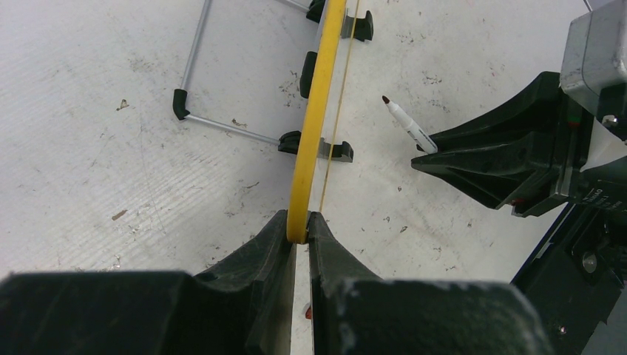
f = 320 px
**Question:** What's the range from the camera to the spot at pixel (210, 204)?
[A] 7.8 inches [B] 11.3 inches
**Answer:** B

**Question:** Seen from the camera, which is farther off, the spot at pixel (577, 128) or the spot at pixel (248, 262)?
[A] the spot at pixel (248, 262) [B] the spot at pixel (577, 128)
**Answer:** B

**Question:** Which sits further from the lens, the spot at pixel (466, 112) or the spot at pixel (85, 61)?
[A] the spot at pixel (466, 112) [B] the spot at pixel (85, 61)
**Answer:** A

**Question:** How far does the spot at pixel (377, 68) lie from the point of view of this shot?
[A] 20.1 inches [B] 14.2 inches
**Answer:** B

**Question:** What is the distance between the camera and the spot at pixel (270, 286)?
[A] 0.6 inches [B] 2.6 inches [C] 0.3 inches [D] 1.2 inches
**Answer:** B

